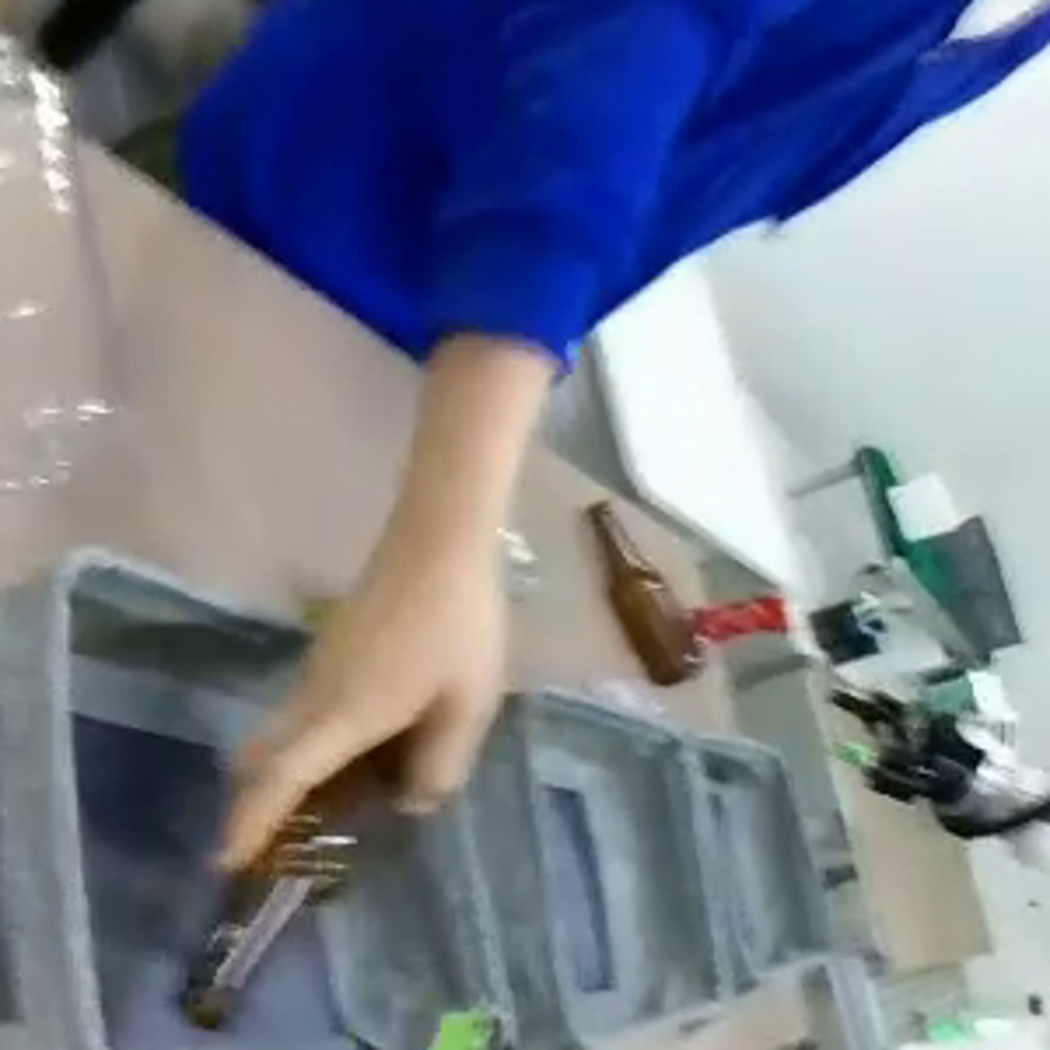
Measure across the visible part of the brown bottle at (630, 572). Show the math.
Actual span ≈ 18.9 cm
Edge pixels: (598, 507), (685, 682)
Apparent span = sqrt((685 - 598)^2 + (682 - 507)^2) = 195 px
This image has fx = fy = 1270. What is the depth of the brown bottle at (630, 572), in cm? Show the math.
Depth = focal length * actual span / apparent span = 1270 * 18.9 / 195 = 123.1 cm
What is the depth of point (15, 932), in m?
0.42
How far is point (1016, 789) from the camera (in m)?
1.28
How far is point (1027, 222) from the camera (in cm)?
286.3
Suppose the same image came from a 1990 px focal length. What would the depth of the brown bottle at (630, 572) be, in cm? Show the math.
Depth = focal length * actual span / apparent span = 1990 * 18.9 / 195 = 192.9 cm
